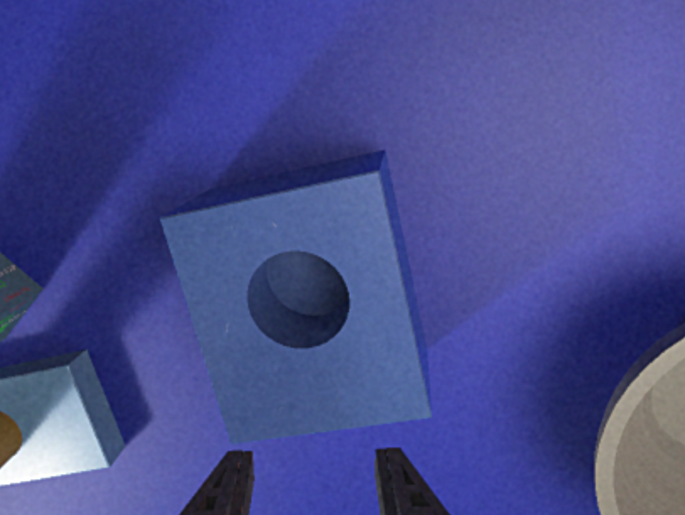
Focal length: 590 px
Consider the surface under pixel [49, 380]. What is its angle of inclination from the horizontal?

1 degree

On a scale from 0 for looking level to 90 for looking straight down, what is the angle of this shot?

72 degrees

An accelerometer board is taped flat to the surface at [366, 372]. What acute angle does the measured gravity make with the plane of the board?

90 degrees

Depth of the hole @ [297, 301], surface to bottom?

2.5 centimeters

